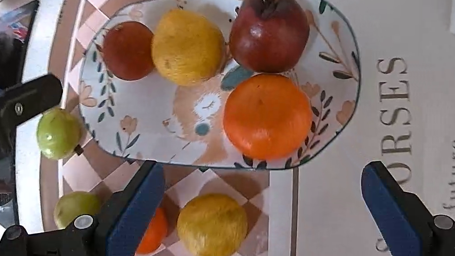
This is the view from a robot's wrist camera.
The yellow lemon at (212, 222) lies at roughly 18.2 cm from the camera.
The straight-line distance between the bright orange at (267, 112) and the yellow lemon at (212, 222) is 9.0 cm.
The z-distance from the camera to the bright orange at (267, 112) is 18.4 cm.
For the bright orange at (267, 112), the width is 6.0 cm.
